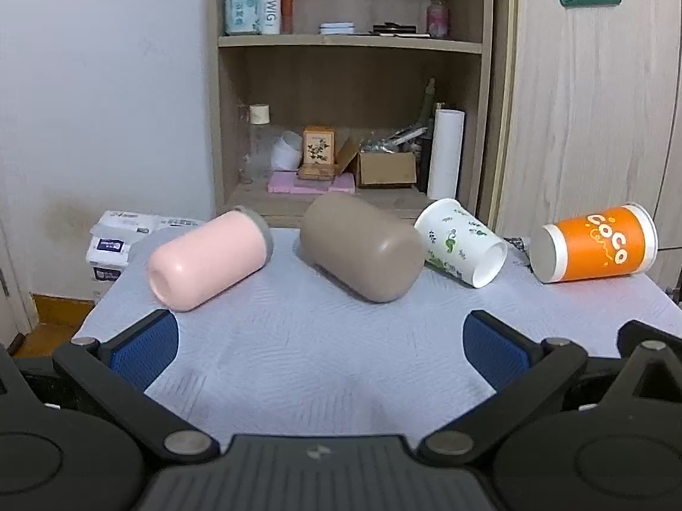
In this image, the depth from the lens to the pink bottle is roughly 35.1 cm.
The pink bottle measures 5.8 cm across.
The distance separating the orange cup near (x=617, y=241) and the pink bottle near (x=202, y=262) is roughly 40.0 cm.
